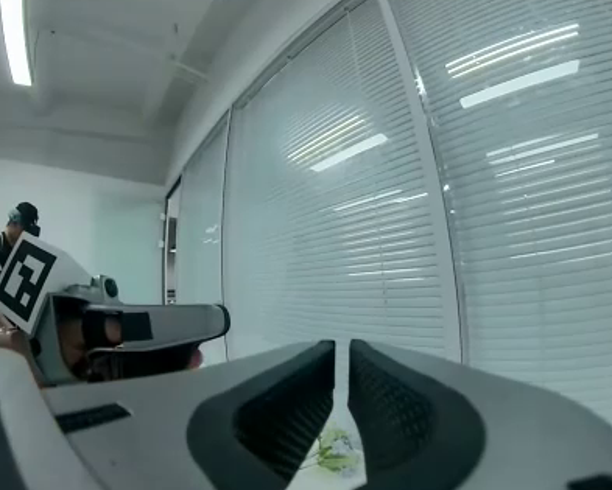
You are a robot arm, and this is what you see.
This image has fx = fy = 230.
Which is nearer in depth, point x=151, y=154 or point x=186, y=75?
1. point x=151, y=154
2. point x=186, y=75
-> 2
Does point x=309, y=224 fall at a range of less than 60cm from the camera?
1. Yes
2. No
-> 2
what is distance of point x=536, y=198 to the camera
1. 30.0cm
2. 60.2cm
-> 1
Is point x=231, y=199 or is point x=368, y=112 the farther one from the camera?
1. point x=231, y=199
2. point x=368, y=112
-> 1
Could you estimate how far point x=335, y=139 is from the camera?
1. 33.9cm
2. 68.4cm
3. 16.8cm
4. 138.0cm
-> 2
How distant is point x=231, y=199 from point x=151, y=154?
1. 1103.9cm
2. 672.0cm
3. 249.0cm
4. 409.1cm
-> 3
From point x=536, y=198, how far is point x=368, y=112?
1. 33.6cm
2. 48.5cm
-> 2
